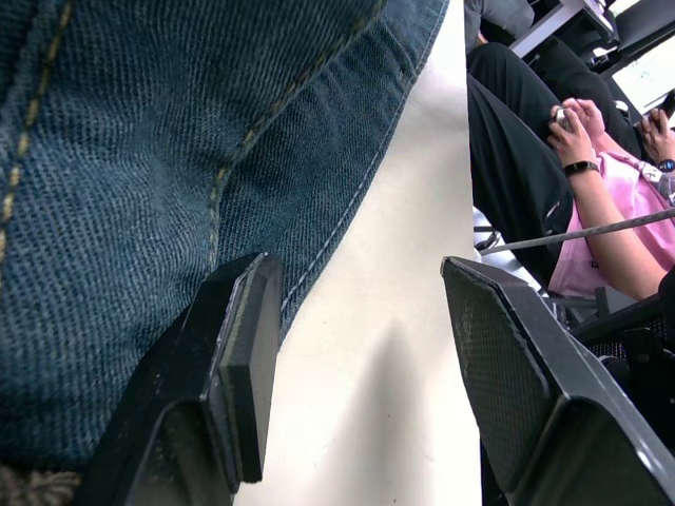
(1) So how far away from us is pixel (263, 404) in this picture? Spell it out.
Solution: sixty-eight millimetres
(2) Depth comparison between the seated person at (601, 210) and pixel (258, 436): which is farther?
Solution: the seated person at (601, 210)
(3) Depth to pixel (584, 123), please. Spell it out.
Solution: nine hundred thirty-four millimetres
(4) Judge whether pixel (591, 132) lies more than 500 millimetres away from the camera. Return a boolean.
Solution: true
